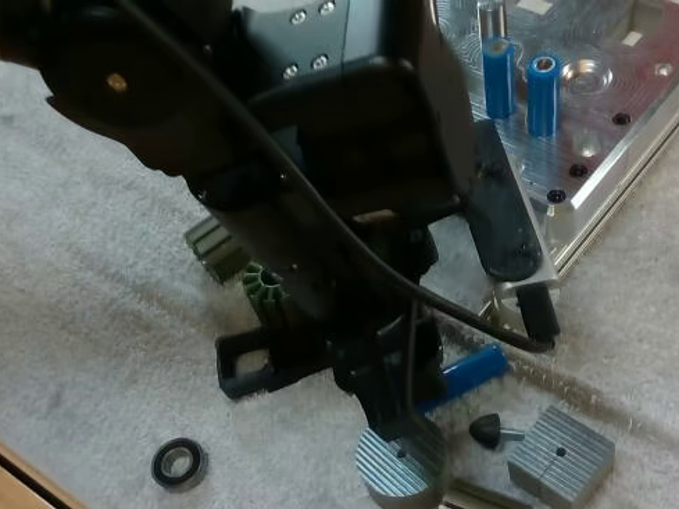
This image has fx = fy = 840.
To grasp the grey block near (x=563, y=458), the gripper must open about 44 millimeters.
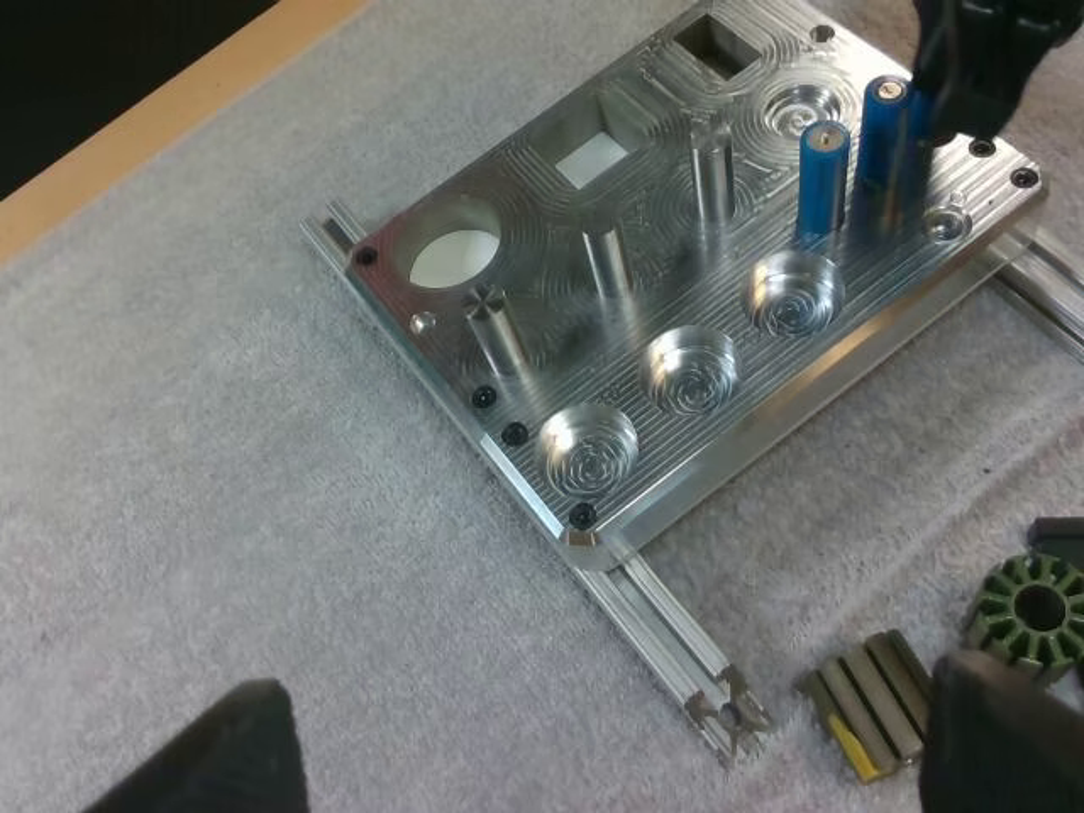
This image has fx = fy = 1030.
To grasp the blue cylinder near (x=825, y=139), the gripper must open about 18 millimeters.
